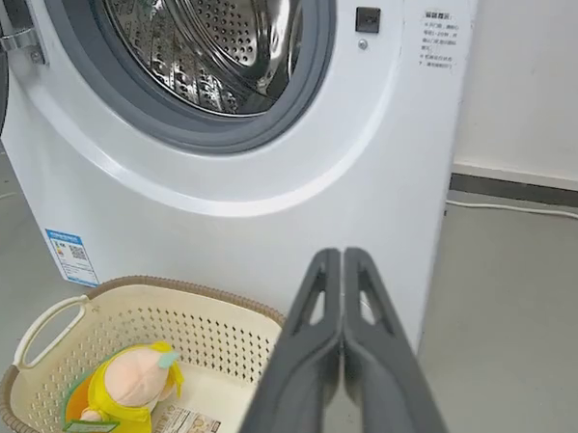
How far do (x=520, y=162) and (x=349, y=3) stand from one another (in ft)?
2.29

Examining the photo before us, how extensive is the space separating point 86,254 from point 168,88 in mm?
301

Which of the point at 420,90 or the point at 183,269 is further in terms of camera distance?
the point at 183,269

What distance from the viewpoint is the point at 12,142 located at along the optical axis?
26.80 inches

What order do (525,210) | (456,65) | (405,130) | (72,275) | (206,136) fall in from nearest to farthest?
1. (456,65)
2. (405,130)
3. (206,136)
4. (72,275)
5. (525,210)

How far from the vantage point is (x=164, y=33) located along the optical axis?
0.73 meters

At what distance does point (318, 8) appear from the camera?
44.9 centimetres

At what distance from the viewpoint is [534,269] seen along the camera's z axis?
844 mm

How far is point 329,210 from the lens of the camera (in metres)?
0.55

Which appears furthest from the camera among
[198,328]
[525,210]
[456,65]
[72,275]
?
[525,210]

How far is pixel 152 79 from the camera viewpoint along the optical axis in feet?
2.13

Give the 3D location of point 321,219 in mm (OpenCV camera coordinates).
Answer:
(39, 3, 559)

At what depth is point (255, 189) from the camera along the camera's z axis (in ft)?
1.94

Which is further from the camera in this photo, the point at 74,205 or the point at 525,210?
the point at 525,210

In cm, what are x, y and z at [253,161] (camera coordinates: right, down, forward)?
(-4.2, -6.5, 57.3)

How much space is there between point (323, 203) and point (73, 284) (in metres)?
0.56

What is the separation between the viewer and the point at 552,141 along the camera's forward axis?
0.93 meters

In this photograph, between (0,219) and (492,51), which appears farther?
(0,219)

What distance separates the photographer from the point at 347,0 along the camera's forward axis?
43.5 cm

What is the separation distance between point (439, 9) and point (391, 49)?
0.199 feet

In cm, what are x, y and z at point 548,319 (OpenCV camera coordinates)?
(42.6, 16.9, 74.2)

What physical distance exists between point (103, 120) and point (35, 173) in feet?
0.52

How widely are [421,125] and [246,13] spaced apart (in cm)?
52.3
